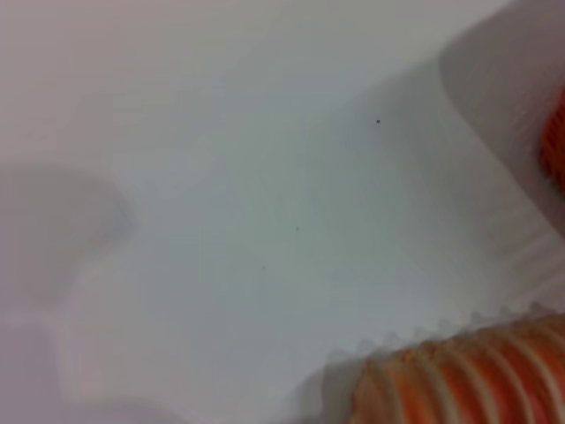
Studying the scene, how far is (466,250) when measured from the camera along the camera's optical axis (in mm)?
259

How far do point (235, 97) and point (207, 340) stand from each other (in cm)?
10.9

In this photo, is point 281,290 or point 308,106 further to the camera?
point 308,106

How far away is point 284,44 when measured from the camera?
26.6 cm

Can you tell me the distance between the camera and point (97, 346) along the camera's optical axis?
0.186 m

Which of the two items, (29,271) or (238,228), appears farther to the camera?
(238,228)

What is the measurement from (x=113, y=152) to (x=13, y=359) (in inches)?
3.29

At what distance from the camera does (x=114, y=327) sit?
0.622 feet

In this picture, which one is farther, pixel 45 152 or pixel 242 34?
pixel 242 34

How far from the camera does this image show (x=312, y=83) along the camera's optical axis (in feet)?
0.864

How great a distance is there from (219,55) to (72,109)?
0.072 m

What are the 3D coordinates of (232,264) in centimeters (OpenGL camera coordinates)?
(-1.8, -2.0, -21.4)

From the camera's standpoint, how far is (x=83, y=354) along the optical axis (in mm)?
183

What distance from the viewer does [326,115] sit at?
25.9 centimetres

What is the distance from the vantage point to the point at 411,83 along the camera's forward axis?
0.288 meters

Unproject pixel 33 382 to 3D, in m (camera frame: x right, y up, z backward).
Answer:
(-0.078, -0.054, -0.175)

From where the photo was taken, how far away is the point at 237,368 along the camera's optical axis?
20.0 cm

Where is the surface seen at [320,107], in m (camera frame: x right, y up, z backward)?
(0.021, 0.052, -0.260)

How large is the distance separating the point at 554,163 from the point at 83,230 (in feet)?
0.774

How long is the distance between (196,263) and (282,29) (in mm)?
131

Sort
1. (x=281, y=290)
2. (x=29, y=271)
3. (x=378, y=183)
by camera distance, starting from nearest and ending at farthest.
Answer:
(x=29, y=271)
(x=281, y=290)
(x=378, y=183)

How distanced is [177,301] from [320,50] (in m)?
0.149

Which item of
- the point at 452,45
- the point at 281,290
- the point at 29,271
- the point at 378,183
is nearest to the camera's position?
the point at 29,271
